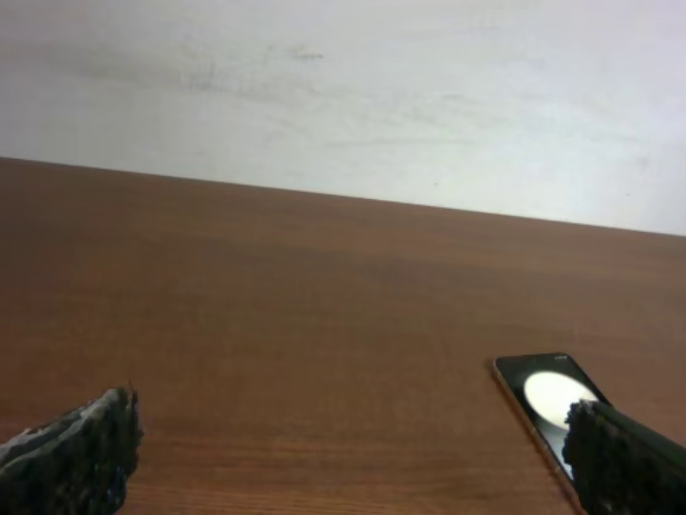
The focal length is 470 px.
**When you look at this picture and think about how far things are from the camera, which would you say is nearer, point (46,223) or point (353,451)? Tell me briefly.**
The closer one is point (353,451).

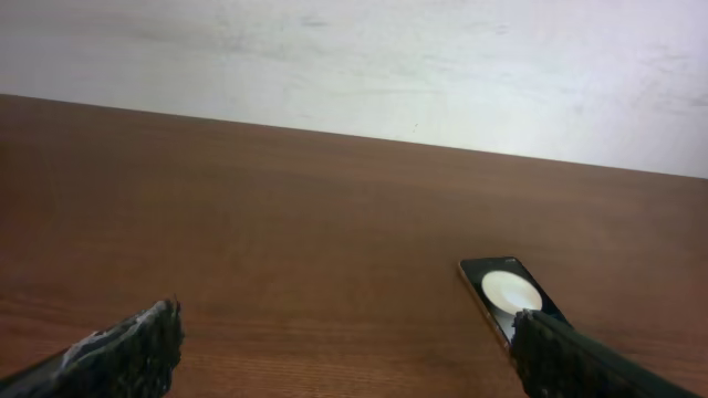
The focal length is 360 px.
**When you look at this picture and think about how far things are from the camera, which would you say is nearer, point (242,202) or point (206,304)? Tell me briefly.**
The closer one is point (206,304).

